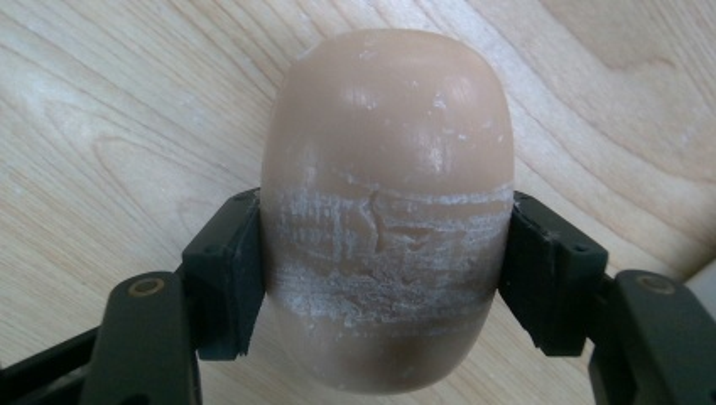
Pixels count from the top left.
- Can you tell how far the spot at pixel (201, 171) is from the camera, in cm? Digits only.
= 11.4
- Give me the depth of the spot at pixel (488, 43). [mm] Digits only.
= 103
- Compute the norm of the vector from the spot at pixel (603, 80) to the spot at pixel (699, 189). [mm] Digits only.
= 51
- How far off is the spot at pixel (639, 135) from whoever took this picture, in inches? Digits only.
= 4.4
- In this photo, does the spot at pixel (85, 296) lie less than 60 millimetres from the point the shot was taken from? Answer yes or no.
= No
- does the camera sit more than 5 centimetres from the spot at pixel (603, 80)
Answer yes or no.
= Yes
